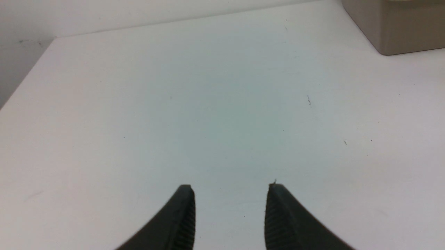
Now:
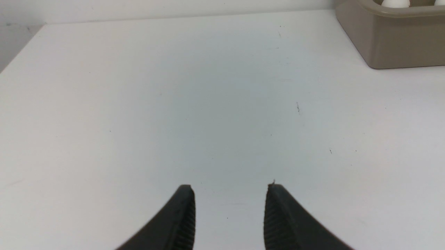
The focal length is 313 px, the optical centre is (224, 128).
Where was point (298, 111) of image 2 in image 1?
[309, 104]
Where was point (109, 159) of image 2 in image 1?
[124, 165]
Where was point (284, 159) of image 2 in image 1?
[297, 154]
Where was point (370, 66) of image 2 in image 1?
[380, 53]
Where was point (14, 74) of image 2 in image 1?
[28, 88]
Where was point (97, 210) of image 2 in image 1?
[115, 216]
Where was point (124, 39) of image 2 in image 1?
[132, 46]
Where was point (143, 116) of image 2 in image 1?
[155, 120]
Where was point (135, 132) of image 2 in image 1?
[148, 137]
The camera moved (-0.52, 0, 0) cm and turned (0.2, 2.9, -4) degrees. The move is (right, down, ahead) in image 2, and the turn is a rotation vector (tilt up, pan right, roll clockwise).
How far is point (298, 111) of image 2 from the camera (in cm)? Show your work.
In image 1: (309, 104)
Lens distortion: small
Corrected for the turn = (309, 104) rotated by (-0.2, -2.9, 4) degrees = (294, 111)
Parallax in x = 294 - 298 = -4 px, too small to triangulate
Estimated depth ≈ 35.2 cm
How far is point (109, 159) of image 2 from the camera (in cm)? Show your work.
In image 1: (124, 165)
Lens distortion: small
Corrected for the turn = (124, 165) rotated by (-0.2, -2.9, 4) degrees = (104, 159)
Parallax in x = 104 - 109 = -5 px, too small to triangulate
Estimated depth ≈ 31.0 cm
